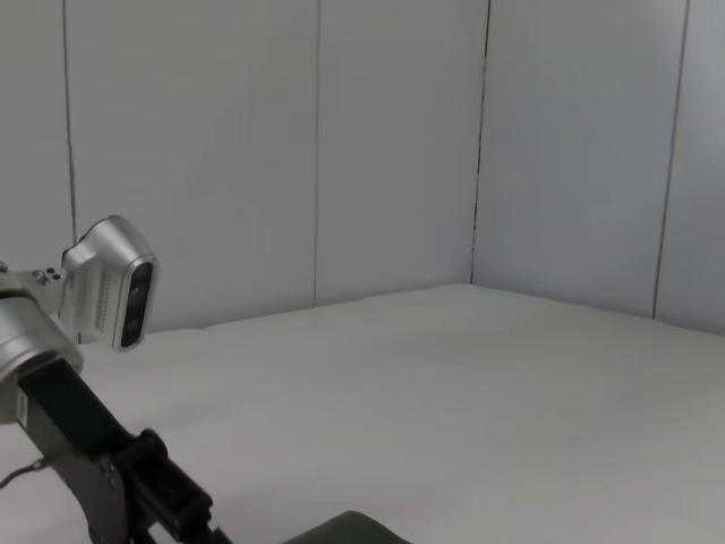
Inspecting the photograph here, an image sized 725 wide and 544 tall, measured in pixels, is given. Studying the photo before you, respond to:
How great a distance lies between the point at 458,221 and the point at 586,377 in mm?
574

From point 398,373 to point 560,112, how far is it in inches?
23.96

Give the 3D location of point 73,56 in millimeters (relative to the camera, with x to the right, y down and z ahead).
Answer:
(-360, -266, 844)

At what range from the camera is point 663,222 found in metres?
1.055

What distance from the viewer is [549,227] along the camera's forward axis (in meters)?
1.210

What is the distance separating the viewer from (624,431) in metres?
0.647

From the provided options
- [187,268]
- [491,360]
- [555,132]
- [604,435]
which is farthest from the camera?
[555,132]

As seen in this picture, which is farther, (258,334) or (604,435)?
(258,334)

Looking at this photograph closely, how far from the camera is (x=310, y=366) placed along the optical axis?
0.817m

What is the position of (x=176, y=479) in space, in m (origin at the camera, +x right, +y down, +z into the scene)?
(-0.094, 0.100, 0.338)

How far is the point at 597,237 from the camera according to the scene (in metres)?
1.144

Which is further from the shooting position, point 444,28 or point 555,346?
point 444,28

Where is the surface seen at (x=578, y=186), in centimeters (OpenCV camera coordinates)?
(35.2, -14.8, 115.8)

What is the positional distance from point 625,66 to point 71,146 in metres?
0.811

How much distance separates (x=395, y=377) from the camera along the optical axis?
2.560 feet

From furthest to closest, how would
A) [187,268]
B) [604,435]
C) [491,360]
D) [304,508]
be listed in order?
[187,268]
[491,360]
[604,435]
[304,508]

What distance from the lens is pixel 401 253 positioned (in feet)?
4.109

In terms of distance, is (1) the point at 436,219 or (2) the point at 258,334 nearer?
(2) the point at 258,334

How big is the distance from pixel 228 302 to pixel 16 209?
31.8 centimetres

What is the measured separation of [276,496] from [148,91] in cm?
61.5

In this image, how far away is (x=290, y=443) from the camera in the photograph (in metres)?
0.595

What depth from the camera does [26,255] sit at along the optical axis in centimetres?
84.9

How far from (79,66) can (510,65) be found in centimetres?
72.8
